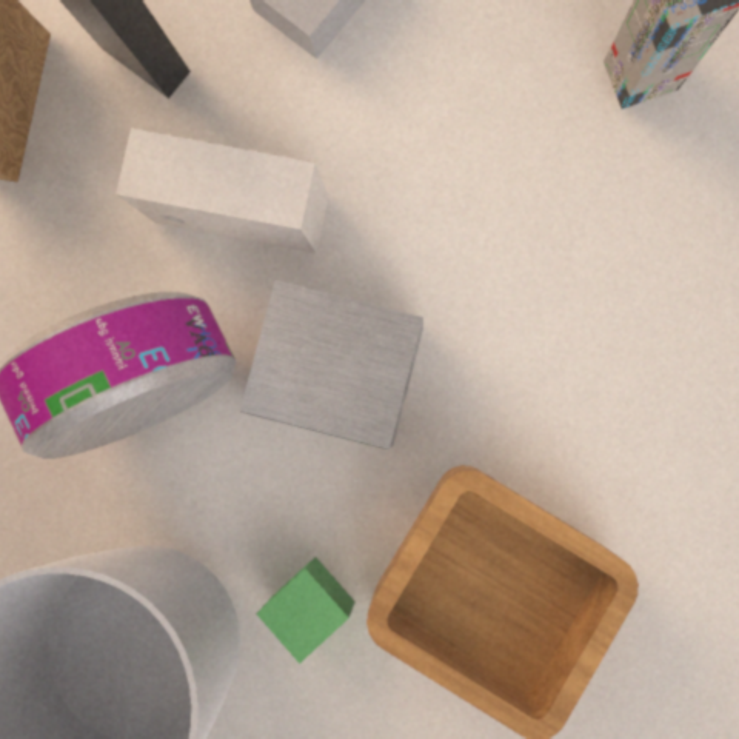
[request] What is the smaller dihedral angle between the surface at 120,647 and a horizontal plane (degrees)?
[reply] 0°.
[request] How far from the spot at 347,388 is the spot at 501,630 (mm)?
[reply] 126 millimetres.
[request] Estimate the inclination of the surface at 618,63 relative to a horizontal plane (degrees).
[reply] 90°.
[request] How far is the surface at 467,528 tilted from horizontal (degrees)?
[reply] 0°.
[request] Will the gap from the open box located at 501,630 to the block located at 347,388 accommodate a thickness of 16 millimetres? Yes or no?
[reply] Yes.
